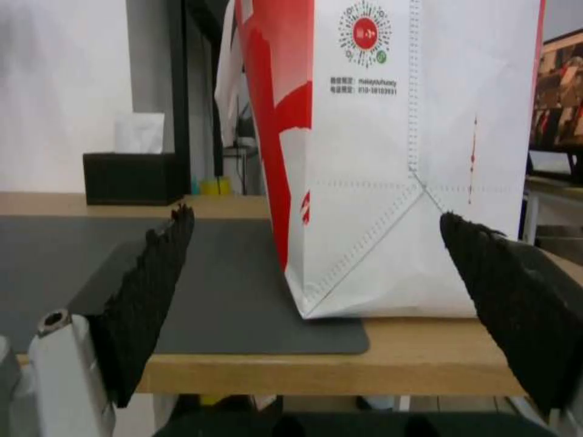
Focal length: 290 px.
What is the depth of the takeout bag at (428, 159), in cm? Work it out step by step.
Actual span ~ 25.1 cm
Edge pixels: (261, 159), (526, 159)
Span in pixels = 526 - 261 = 265 px
Distance from the camera = focal length * actual span / span in pixels = 290 * 25.1 / 265 = 27.5 cm
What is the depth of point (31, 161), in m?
0.855
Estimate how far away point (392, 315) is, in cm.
27.7
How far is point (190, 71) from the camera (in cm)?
109.0
